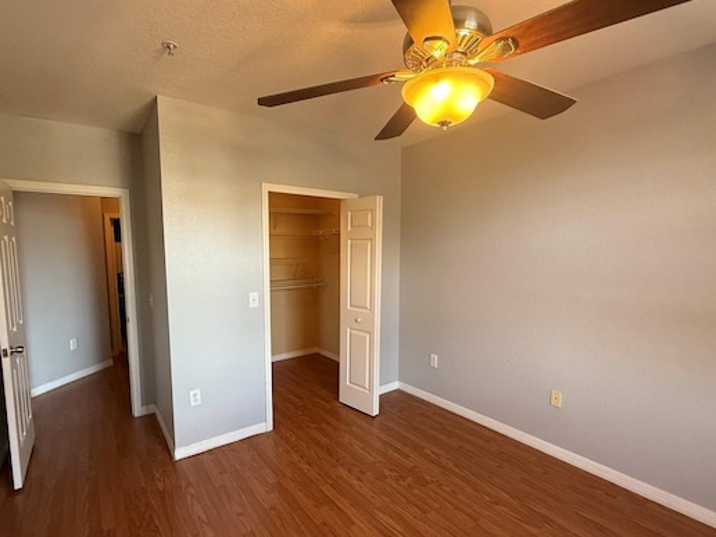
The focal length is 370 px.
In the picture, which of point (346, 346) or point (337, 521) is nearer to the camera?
point (337, 521)

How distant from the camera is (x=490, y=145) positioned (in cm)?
306

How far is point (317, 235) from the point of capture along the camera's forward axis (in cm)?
513

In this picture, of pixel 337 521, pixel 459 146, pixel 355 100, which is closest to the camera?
pixel 337 521

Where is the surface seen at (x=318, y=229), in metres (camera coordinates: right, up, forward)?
(-0.57, 0.52, 5.08)

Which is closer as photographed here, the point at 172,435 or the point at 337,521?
the point at 337,521

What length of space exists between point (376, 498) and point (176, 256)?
2046mm

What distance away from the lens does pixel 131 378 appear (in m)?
3.15

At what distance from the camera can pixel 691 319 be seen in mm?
2145

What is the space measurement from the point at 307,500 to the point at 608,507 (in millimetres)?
1790

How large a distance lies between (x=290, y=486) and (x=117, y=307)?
403cm

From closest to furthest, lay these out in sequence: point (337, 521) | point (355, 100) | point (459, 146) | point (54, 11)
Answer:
point (54, 11)
point (337, 521)
point (355, 100)
point (459, 146)

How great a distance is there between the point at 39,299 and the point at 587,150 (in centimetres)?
514

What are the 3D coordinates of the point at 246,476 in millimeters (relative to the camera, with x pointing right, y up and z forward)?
(-757, -1400, 2376)

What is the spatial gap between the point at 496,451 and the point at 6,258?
3673 mm

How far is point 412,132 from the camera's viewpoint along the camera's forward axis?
131 inches

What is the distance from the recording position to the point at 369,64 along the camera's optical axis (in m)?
2.05

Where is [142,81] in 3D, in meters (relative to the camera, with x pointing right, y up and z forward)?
(-1.28, 1.10, 2.17)

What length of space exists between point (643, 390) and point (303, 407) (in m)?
2.60

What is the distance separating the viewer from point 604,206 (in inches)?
96.5

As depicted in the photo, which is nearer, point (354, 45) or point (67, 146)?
point (354, 45)

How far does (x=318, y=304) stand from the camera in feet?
17.4

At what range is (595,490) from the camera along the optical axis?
2353 millimetres
